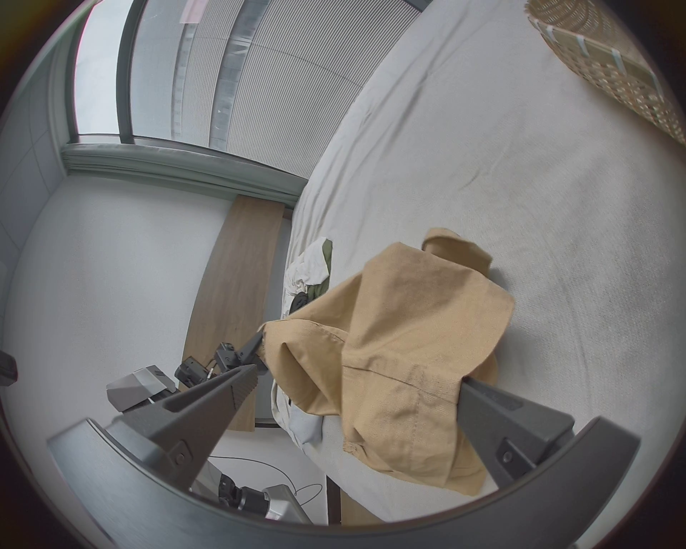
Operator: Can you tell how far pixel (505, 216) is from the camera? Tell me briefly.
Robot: Estimated at 14.0 cm.
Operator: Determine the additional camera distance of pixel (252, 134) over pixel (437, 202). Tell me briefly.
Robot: Estimated 75.7 cm.
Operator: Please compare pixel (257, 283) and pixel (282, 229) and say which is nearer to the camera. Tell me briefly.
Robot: The closer one is pixel (257, 283).
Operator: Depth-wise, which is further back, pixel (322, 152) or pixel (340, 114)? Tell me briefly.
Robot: Probably pixel (322, 152).
